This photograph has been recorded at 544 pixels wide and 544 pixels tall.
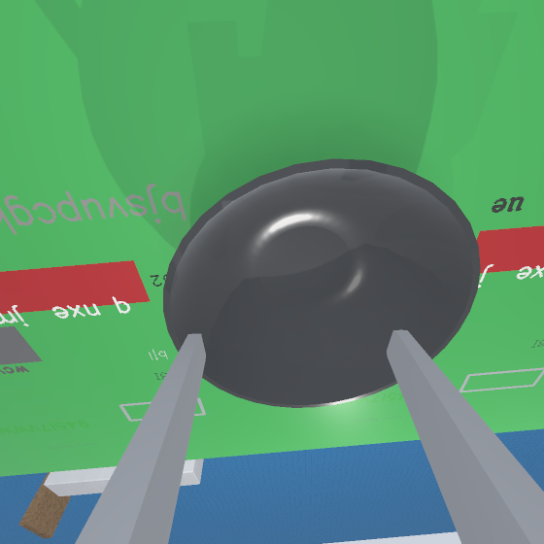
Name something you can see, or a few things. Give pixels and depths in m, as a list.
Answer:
- bowl [321, 281]: 0.170 m

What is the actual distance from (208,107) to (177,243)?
0.239 ft

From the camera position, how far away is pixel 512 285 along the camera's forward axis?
18.5 cm

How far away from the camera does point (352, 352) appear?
0.174 meters

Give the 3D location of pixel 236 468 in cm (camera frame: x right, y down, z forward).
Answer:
(-27.3, 151.5, 204.5)

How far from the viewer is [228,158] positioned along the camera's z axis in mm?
132

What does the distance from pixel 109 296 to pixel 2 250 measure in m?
0.060

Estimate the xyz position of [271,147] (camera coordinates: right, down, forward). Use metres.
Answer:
(0.000, -0.061, 0.130)

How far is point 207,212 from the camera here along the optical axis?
0.094m

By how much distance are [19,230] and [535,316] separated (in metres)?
0.350

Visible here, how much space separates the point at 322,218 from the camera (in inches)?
5.76

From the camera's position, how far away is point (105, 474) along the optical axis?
3.701 ft

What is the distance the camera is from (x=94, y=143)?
0.126m

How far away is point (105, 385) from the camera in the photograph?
0.222m

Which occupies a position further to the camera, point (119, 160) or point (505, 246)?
point (505, 246)

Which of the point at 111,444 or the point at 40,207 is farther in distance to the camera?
the point at 111,444

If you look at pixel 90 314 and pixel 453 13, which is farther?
pixel 90 314

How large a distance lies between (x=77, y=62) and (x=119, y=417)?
0.268m
